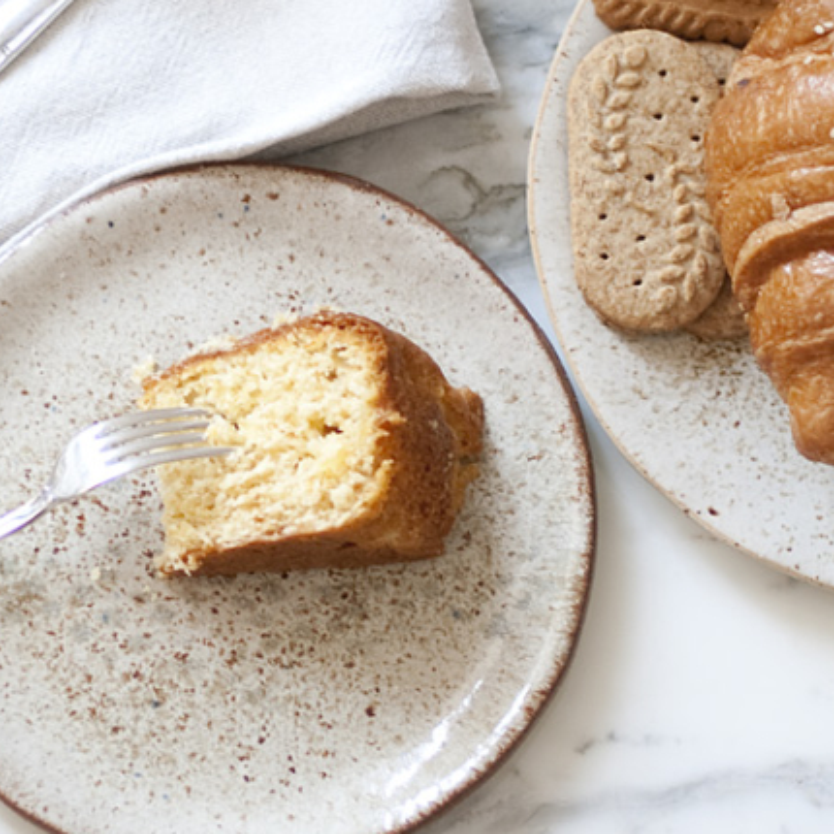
<question>How far is the slice of cake near (317,450) away from point (641,179)?
A) 237 mm B) 120 mm</question>
<answer>B)</answer>
<question>How far does the slice of cake lie from the point of view of this shot?
A) 2710 mm B) 952 mm C) 1606 mm D) 564 mm</question>
<answer>D)</answer>
<question>What depth does the camera see the shortbread biscuit near (642,181) at?
A) 579 mm B) 1244 mm</question>
<answer>A)</answer>
<question>Please report the distance between the lens and point (119,169).
A) 615 mm B) 335 mm</question>
<answer>A)</answer>
<question>Checking: how far is point (701,514) from my camera right now?
A) 580 mm B) 308 mm C) 164 mm</question>
<answer>A)</answer>
<question>Give me the range from the camera to point (641,179).
A) 955 mm B) 213 mm C) 351 mm D) 579 mm</question>
<answer>D)</answer>
<question>Estimate the camera's range to point (827,606).
A) 600 mm B) 405 mm C) 888 mm D) 1315 mm</question>
<answer>A)</answer>
